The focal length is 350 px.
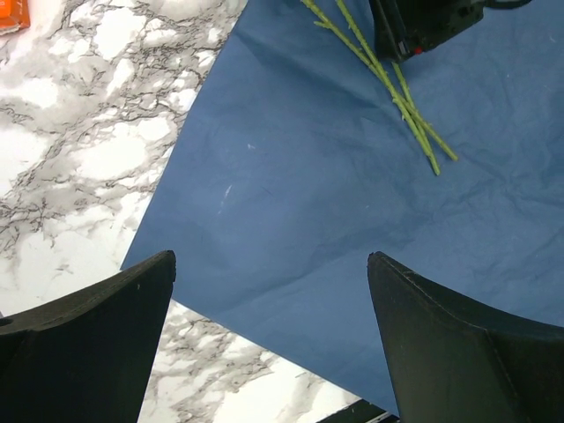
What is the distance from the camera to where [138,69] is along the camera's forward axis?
346mm

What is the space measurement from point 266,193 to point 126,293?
0.250 meters

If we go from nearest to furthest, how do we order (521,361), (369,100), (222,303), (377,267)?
(521,361) < (377,267) < (369,100) < (222,303)

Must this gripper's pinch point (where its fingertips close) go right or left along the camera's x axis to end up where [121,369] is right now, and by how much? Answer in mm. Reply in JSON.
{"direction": "left", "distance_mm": 42}

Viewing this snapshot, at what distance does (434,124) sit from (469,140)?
0.123 feet

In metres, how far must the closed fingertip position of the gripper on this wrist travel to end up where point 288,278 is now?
0.210

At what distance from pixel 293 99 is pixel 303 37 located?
0.196 ft

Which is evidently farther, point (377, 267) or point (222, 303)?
point (222, 303)

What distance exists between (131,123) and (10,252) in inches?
7.55

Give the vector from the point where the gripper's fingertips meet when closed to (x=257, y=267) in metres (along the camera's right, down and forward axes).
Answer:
(-0.021, 0.034, 0.205)

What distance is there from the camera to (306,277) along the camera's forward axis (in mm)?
354

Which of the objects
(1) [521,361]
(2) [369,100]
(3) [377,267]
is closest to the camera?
(1) [521,361]

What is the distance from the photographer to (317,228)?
349 mm

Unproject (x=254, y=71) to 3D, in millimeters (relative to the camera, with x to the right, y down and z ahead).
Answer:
(-30, -142, 340)

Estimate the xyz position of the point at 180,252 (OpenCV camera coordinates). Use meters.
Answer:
(-0.108, 0.038, 0.357)

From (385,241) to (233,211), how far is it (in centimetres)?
15.6

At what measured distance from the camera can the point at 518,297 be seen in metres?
0.346

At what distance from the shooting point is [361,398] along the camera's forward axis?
0.362 m

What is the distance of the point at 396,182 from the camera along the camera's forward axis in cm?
34.4

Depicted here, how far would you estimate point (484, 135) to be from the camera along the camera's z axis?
1.106ft

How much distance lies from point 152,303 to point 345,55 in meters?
0.300

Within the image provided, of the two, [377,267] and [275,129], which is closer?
[377,267]

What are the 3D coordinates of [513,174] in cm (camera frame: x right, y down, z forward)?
(22.7, -4.1, 33.9)

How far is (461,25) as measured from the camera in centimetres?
24.7

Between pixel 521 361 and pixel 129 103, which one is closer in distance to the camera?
pixel 521 361

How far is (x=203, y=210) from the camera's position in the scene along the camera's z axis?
352mm

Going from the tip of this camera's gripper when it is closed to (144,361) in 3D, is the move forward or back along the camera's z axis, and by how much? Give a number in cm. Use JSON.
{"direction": "back", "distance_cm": 3.1}
